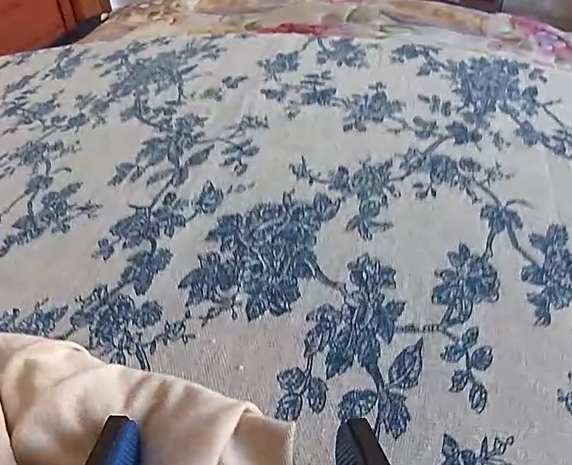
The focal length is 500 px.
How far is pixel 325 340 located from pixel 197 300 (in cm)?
5.0

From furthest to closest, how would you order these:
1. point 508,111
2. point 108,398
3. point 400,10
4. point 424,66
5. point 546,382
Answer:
point 400,10 → point 424,66 → point 508,111 → point 546,382 → point 108,398

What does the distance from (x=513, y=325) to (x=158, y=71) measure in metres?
0.28

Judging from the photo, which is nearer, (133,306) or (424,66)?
(133,306)

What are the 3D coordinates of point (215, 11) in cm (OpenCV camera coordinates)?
(-17.4, -60.0, 126.7)

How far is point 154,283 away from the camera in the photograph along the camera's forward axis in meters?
0.19

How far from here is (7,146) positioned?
295mm

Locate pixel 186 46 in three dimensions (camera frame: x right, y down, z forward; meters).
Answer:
(-0.073, -0.145, 0.368)

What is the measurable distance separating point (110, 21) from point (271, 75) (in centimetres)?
118.5

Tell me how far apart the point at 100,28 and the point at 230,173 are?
123.4cm

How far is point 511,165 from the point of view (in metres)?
0.23

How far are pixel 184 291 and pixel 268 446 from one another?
9.2 cm

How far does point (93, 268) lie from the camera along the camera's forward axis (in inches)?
7.90

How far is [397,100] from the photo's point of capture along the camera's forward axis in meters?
0.28

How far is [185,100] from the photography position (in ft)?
0.98

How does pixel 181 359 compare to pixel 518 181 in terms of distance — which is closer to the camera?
pixel 181 359

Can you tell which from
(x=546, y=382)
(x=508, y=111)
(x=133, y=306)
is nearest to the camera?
(x=546, y=382)

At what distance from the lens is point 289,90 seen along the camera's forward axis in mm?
291

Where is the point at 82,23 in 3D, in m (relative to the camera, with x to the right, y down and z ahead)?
(-0.550, -0.612, 1.267)

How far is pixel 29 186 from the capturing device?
0.832 feet

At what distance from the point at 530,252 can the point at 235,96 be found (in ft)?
0.62

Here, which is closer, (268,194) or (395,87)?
(268,194)

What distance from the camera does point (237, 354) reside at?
161 millimetres
